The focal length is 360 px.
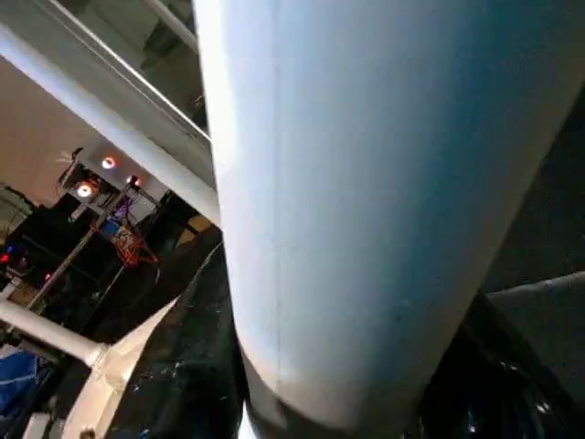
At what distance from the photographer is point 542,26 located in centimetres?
3.7

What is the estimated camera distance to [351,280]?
5.3 cm

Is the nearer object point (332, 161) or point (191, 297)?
point (332, 161)

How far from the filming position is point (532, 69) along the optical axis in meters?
0.040

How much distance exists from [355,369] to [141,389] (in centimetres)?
3.7

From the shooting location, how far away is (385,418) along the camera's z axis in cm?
7.3

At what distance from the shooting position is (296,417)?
0.073 m

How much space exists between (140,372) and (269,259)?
32 mm

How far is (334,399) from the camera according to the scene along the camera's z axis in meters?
0.068

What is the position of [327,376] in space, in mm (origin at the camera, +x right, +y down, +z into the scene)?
(6, 28, 65)

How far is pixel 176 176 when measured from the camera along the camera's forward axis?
43.9 cm

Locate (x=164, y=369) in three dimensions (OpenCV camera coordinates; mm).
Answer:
(-23, 26, 63)

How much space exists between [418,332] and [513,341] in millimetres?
22

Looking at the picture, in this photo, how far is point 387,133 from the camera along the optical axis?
1.67 inches

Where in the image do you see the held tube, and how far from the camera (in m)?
[365,183], 0.046 m
